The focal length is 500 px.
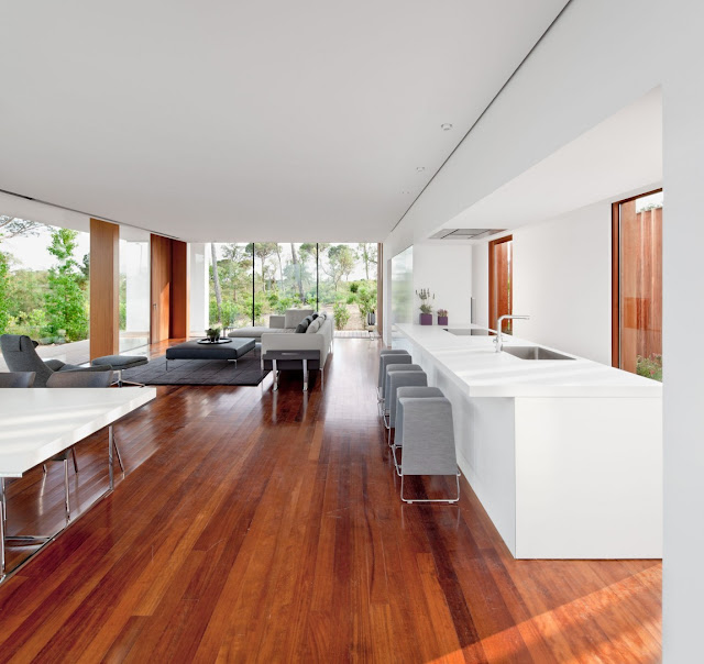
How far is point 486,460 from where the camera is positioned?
10.0 ft

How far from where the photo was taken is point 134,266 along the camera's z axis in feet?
38.7

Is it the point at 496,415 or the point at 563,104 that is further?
the point at 496,415

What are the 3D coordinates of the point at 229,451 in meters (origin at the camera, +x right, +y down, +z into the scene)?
(-1.02, 0.99, 4.15)

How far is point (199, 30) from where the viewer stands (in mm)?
2242

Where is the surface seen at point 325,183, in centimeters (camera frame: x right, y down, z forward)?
(-30, -166, 553)

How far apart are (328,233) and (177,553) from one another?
8381 mm

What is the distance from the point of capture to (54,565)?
239cm

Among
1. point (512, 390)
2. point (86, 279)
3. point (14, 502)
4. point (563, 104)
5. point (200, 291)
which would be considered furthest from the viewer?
point (200, 291)

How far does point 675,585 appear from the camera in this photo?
1381 mm

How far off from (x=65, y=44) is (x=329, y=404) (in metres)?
4.32

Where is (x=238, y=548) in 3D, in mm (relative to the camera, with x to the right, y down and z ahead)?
(-588, 1116, 2570)

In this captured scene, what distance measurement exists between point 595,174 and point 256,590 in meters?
2.65

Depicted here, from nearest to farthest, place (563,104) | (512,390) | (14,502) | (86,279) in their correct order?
1. (563,104)
2. (512,390)
3. (14,502)
4. (86,279)

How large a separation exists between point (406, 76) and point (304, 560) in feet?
8.56

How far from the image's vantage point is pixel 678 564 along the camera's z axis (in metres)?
1.37

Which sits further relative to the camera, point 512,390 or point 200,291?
point 200,291

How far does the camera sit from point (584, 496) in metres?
2.46

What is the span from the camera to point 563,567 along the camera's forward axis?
7.89 ft

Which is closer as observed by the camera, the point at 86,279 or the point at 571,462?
the point at 571,462

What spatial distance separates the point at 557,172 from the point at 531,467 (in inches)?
59.8

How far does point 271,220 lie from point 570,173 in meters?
6.44

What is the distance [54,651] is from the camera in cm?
181
